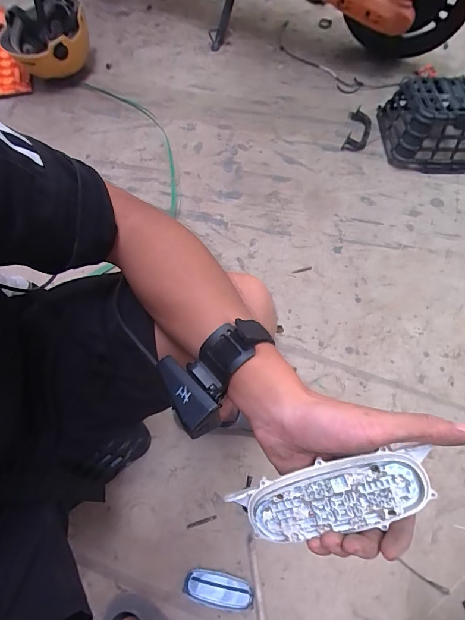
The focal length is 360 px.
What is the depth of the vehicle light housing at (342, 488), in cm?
25.5
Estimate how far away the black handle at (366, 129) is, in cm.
105.2
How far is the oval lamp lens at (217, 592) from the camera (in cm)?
66.8
